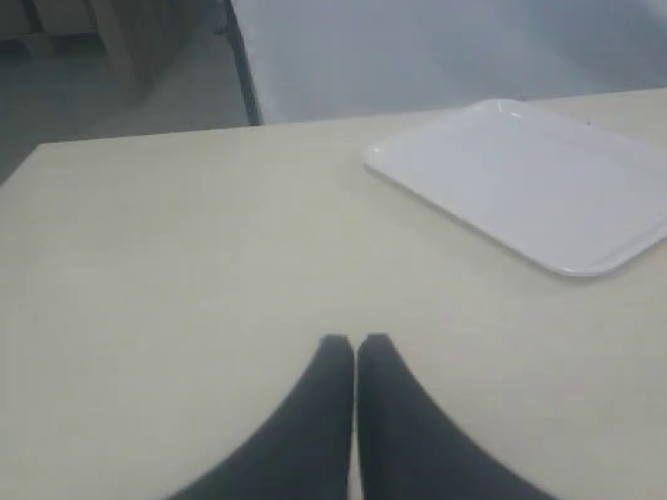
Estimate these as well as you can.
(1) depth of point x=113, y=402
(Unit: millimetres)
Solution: roughly 371 millimeters
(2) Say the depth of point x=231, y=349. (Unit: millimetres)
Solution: roughly 397 millimeters
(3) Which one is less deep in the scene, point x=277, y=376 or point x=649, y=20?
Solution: point x=277, y=376
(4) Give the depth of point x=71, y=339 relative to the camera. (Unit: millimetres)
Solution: roughly 422 millimeters
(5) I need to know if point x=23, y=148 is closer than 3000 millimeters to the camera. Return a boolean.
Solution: true
